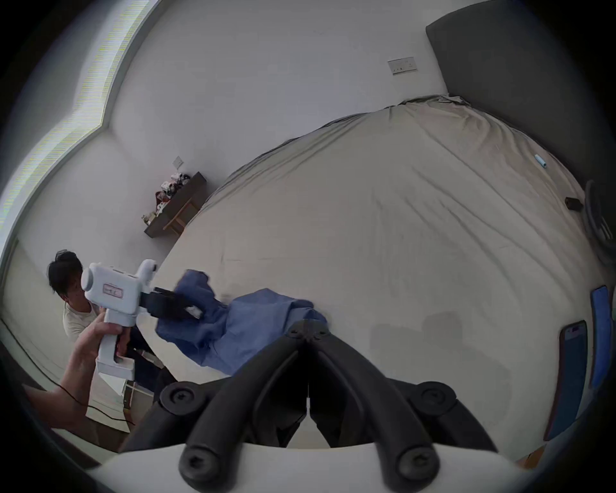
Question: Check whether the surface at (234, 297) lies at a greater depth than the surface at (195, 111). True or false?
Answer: False

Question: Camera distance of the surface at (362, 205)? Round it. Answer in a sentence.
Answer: The distance between the camera and the surface at (362, 205) comes out to 39 centimeters.

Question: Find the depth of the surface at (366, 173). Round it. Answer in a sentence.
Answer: The distance from the camera to the surface at (366, 173) is 47 centimeters.

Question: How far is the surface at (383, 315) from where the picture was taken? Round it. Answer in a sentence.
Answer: The distance from the camera to the surface at (383, 315) is 23 centimeters.

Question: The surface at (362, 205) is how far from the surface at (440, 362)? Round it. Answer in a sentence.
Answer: The surface at (440, 362) and the surface at (362, 205) are 34 centimeters apart.

